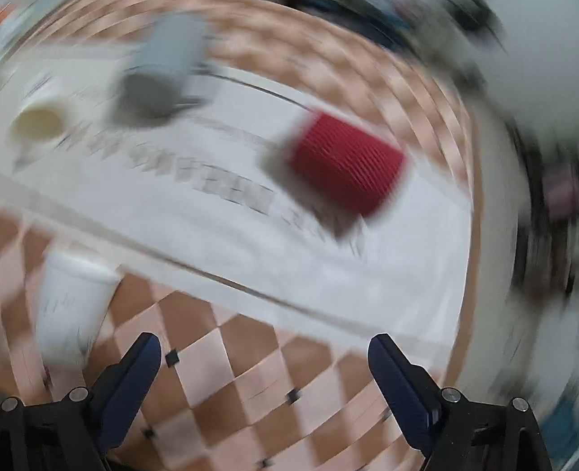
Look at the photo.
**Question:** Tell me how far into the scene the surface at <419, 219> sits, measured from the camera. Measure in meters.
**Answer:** approx. 0.357 m

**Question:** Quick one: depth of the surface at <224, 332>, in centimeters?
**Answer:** approx. 25.7 cm

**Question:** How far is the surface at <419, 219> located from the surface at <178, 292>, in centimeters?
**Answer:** approx. 32.2 cm

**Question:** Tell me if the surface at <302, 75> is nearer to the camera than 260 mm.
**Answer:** no

